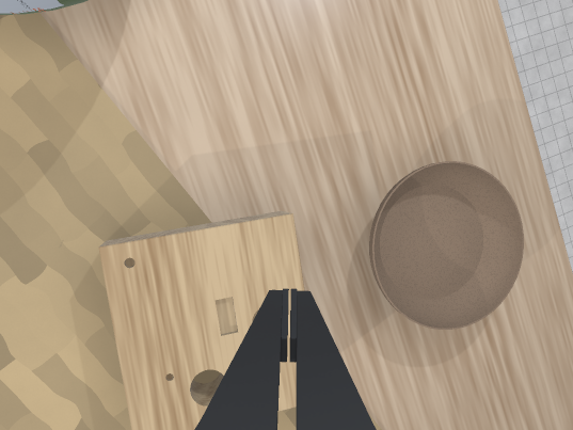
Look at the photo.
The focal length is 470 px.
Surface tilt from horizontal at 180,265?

0 deg

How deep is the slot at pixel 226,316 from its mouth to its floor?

0.3 cm

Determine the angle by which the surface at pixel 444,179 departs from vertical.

51 deg

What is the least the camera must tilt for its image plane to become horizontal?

14 deg

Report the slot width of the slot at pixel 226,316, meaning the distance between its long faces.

1.0 cm

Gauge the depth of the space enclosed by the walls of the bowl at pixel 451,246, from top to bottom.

2.2 cm

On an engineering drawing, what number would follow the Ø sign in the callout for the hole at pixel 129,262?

0.5 cm

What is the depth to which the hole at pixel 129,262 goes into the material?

0.5 cm

